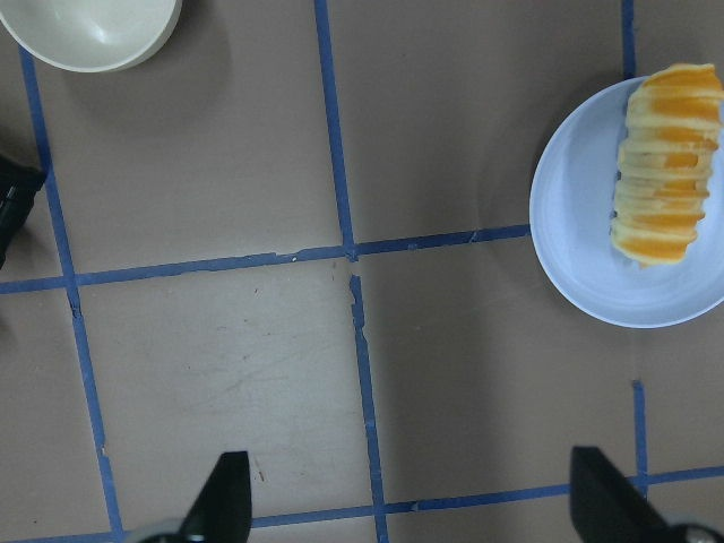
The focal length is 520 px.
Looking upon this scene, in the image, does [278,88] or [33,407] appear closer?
[278,88]

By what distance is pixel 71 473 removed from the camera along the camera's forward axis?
48.6 cm

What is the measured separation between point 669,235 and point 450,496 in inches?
11.69

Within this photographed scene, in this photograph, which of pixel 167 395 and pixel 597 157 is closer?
pixel 597 157

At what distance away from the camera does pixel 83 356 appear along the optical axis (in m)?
0.47

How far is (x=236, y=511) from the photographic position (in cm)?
13.3

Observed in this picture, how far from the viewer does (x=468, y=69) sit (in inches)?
17.24

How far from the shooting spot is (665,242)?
1.316ft

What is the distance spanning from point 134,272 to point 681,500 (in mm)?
541

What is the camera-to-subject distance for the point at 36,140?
0.45 metres

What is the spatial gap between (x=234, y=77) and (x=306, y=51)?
0.209 feet

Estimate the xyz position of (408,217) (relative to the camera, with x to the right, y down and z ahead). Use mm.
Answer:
(37, -46, 455)

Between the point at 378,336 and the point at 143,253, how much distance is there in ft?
0.72

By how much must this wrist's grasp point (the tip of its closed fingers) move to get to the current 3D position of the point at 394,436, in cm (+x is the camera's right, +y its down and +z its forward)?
(1.3, 9.4, 32.2)

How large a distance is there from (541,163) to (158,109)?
323 mm

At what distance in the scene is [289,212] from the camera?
454 mm

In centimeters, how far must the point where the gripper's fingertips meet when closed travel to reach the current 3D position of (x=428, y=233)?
31.3

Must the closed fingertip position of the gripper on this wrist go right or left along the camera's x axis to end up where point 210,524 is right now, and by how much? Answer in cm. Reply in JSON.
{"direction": "left", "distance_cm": 4.6}

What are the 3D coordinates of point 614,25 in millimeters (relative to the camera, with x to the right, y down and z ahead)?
(202, -199, 424)

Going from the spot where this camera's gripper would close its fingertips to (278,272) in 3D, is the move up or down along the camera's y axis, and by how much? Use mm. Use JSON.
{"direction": "up", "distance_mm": 57}

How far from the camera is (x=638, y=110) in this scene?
39.6cm

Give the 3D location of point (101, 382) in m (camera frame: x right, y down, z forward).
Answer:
(-0.241, 0.102, 0.474)

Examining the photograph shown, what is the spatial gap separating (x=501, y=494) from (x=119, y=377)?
0.37 m

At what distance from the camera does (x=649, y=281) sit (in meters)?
0.45

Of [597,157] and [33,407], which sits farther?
[33,407]
